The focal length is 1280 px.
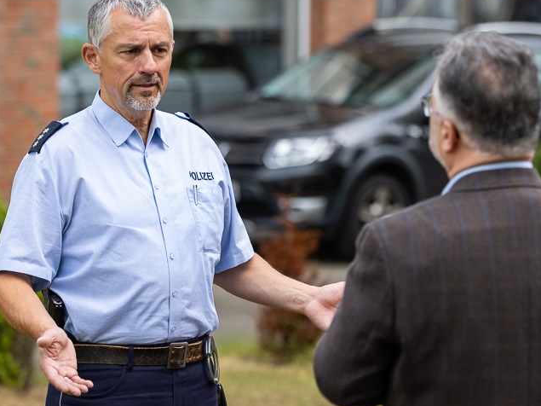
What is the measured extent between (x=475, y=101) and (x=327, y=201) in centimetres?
807

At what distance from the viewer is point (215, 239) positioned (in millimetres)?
3684

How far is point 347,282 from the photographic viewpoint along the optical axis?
2625 millimetres

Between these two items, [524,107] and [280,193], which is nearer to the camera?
[524,107]

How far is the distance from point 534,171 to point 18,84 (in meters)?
9.25

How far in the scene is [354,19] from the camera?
45.5 feet

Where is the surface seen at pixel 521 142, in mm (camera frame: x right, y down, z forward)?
(509, -123, 2584)

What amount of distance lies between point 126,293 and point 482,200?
47.8 inches

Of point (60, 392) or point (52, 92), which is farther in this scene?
point (52, 92)

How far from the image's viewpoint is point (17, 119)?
11.4m

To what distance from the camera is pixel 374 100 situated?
11292 mm

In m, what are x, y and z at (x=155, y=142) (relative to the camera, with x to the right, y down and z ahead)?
(-0.33, -0.17, 3.68)

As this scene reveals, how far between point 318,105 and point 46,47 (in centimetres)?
249

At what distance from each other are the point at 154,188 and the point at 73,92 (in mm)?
9176

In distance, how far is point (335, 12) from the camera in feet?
44.9

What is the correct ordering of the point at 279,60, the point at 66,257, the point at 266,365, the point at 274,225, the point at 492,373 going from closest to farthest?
1. the point at 492,373
2. the point at 66,257
3. the point at 266,365
4. the point at 274,225
5. the point at 279,60

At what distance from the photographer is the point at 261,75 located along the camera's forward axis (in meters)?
14.0

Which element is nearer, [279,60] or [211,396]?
[211,396]

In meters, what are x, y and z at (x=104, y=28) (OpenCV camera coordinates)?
(-0.46, -0.48, 3.57)

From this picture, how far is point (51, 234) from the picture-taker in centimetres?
340

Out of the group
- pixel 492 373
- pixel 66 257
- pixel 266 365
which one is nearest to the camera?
pixel 492 373

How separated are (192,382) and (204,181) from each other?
1.89ft

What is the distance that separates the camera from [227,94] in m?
13.7
